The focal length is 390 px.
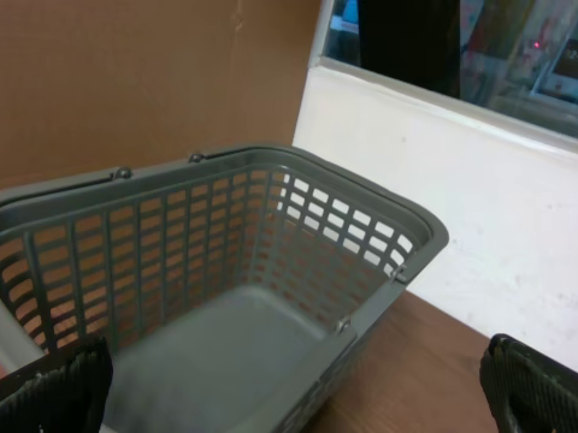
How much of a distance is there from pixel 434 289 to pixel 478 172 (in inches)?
9.80

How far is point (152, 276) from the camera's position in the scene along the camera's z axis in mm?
490

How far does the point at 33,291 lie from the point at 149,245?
0.424ft

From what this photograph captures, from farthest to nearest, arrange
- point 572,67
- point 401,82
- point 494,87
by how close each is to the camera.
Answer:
point 401,82 > point 494,87 > point 572,67

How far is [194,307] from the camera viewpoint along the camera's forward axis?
1.928 ft

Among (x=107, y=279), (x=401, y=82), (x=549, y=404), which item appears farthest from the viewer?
(x=401, y=82)

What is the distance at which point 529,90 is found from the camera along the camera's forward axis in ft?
2.027

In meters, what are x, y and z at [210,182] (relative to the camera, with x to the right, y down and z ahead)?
(-0.104, -0.045, 0.516)

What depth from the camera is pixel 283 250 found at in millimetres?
626

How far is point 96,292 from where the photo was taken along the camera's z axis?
0.451 metres

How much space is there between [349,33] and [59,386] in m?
0.823

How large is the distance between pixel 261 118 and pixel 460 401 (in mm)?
597

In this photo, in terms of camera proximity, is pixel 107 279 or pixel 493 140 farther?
pixel 493 140

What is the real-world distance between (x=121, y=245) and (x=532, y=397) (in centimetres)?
44.7

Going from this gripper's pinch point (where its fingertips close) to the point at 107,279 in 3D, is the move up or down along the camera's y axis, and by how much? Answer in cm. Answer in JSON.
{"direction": "down", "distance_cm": 3.7}

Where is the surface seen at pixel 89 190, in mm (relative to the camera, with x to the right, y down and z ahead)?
(-191, -25, 375)

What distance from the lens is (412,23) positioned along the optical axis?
700mm

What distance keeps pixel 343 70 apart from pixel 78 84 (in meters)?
0.503

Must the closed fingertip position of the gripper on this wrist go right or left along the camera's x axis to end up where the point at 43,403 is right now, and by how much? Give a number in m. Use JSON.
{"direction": "left", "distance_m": 0.046}

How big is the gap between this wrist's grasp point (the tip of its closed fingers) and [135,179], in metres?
0.366

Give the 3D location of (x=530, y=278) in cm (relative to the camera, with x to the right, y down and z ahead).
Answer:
(41.3, 10.6, 65.8)

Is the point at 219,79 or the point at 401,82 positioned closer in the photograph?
the point at 219,79

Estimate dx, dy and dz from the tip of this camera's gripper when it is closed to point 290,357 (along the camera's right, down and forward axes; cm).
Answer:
(0.2, 17.1, 47.1)

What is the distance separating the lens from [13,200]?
32.8 centimetres

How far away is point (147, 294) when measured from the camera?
0.498 meters

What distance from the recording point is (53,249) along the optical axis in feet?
1.229

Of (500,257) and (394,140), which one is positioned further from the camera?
(394,140)
